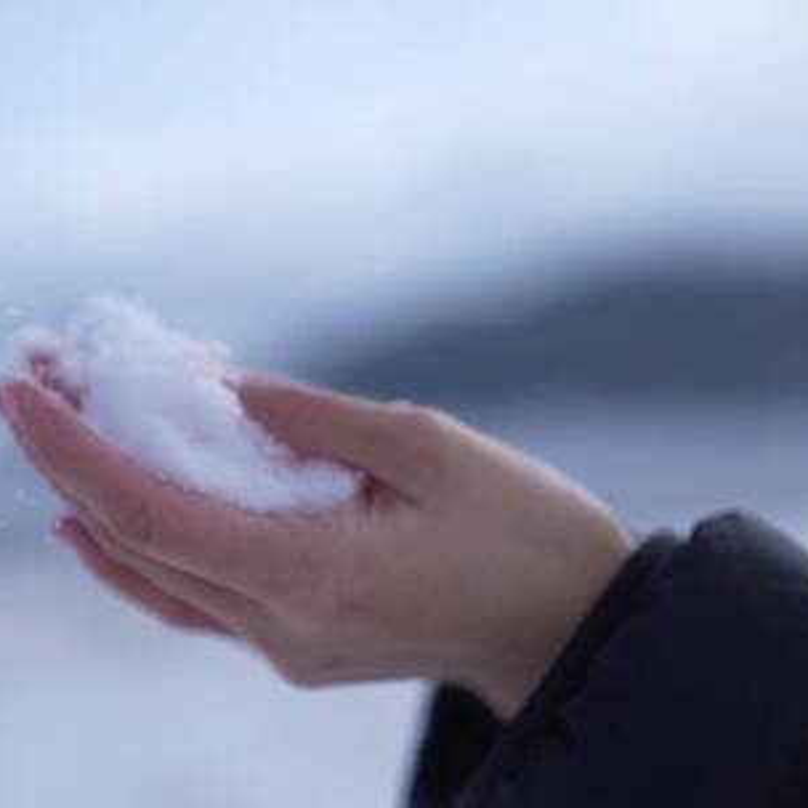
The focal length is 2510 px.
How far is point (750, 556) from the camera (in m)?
0.65
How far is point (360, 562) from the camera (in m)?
0.63
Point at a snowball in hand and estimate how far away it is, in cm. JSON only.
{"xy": [179, 410], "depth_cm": 66.0}
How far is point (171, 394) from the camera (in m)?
0.66
